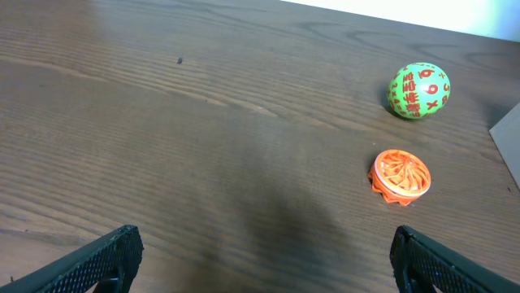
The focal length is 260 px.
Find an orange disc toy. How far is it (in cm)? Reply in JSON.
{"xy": [400, 176], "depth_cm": 24.2}
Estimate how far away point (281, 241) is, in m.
0.218
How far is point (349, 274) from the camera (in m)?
0.205
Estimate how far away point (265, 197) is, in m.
0.244
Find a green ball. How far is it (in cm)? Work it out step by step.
Location: (418, 93)
Edge pixels: (398, 70), (437, 109)
Size in pixels = sqrt((437 - 398)^2 + (109 - 70)^2) = 55 px
Real size ≈ 6.1 cm
Depth = focal length * real size / size in pixels = 260 * 6.1 / 55 = 28.8 cm
